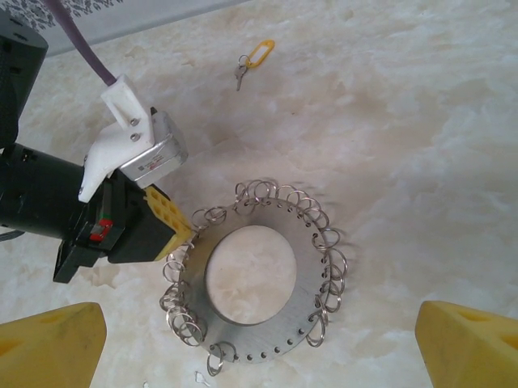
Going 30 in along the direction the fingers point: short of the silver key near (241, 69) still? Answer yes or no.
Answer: no
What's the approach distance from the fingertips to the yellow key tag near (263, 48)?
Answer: 379 mm
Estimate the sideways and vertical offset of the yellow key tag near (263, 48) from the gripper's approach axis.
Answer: right 7 mm and up 67 mm
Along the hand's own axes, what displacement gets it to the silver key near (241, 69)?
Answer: left 21 mm, up 44 mm and forward 369 mm
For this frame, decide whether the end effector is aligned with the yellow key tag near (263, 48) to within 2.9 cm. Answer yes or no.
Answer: no
